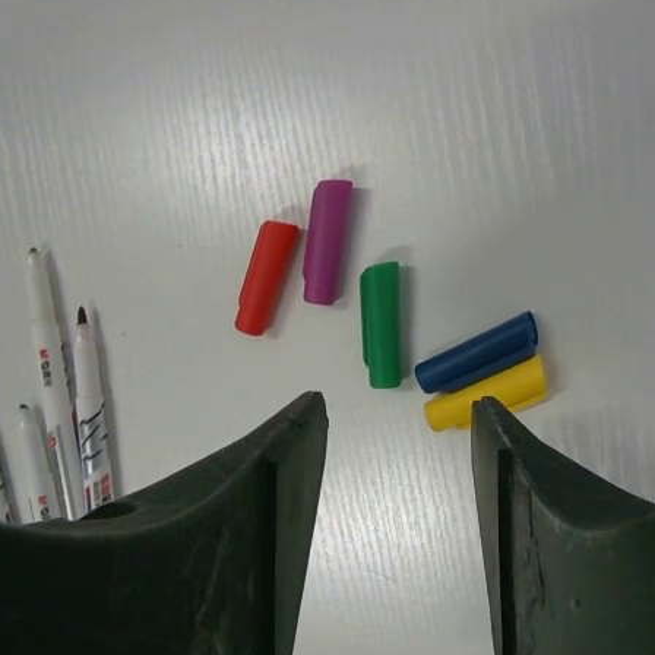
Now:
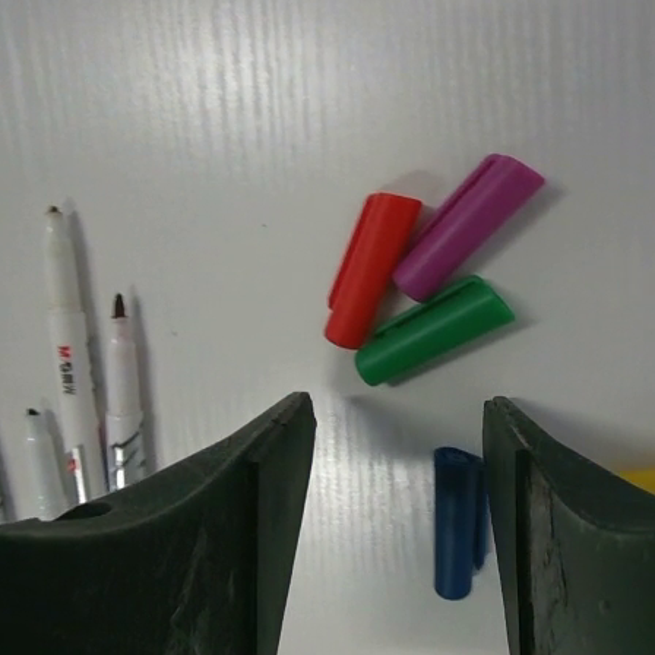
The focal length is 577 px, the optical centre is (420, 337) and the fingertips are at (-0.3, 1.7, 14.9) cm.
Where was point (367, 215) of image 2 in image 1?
[258, 238]
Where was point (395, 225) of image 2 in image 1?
[277, 243]
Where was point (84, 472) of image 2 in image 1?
[61, 447]
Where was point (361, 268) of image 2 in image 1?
[259, 275]
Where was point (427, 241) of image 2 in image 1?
[302, 254]
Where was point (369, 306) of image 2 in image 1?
[264, 301]
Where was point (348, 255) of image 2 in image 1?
[250, 267]
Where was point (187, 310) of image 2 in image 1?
[133, 315]
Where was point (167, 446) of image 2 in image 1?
[124, 423]
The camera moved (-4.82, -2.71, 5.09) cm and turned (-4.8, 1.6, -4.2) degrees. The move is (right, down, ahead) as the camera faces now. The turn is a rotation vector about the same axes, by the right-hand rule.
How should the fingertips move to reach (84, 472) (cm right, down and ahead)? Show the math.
In image 1: (61, 447)
Lens distortion: small
Without the rotation = (61, 447) rotated by (4.8, -1.6, 4.2) degrees = (37, 372)
Parallax in y = 372 − 472 = -100 px
Pixels from centre = 372 − 337 = 35 px
Depth = (focal length × move down − pixels from centre × move ahead) ÷ parallax = (577 × (-2.71) − 35 × 5.09) ÷ (-100) = (-1563.67 − 178.15) ÷ (-100) = -1741.82 ÷ (-100) = 17.4 cm
Right of the camera ≈ -10.3 cm
Down from the camera ≈ 4.1 cm
From the fingertips = (right, down, depth) − fingertips = (-10.3, 4.1, 17.4) − (-0.3, 1.7, 14.9) = (-10.0, 2.4, 2.5) cm
Between the fingers? no
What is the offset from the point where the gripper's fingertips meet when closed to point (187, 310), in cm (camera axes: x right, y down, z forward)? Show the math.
In image 1: (133, 315)
Lens distortion: small
Without the rotation = (133, 315) rotated by (4.8, -1.6, 4.2) degrees = (114, 244)
Parallax in x = 114 − 187 = -73 px
Pixels from centre = 114 − 420 = -306 px
Depth = (focal length × move right − pixels from centre × move ahead) ÷ parallax = (577 × (-4.82) − (-306) × 5.09) ÷ (-73) = (-2781.14 − (-1557.54)) ÷ (-73) = -1223.6 ÷ (-73) = 16.8 cm
Right of the camera = (x − centre x) × depth ÷ focal length = (187 − 420) × 16.8 ÷ 577 = -6.8 cm
Down from the camera = (y − centre y) × depth ÷ focal length = (310 − 337) × 16.8 ÷ 577 = -0.8 cm
From the fingertips = (right, down, depth) − fingertips = (-6.8, -0.8, 16.8) − (-0.3, 1.7, 14.9) = (-6.5, -2.5, 1.9) cm
Between the fingers? no
